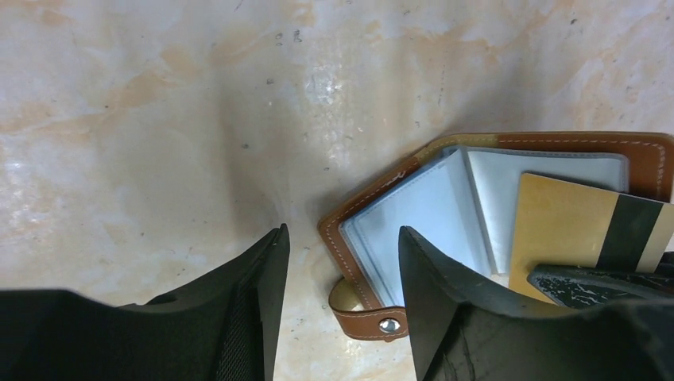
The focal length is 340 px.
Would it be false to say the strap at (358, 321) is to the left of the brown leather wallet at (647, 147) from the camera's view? no
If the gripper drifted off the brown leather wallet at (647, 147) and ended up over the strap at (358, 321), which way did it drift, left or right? left
